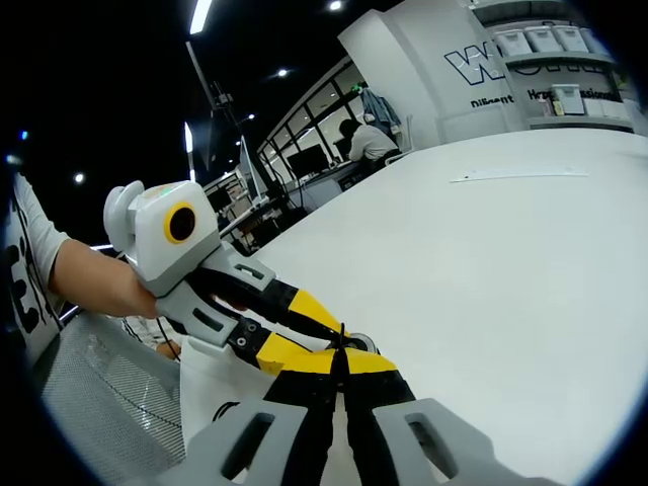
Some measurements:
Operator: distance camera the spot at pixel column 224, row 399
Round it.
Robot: Roughly 0.15 m.
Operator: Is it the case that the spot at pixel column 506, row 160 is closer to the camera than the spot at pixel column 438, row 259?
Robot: No.
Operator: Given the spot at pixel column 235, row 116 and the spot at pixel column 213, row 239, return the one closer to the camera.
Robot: The spot at pixel column 213, row 239.
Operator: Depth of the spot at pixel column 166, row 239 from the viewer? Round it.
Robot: Roughly 0.11 m.
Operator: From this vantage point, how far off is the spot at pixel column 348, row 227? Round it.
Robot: Roughly 0.42 m.
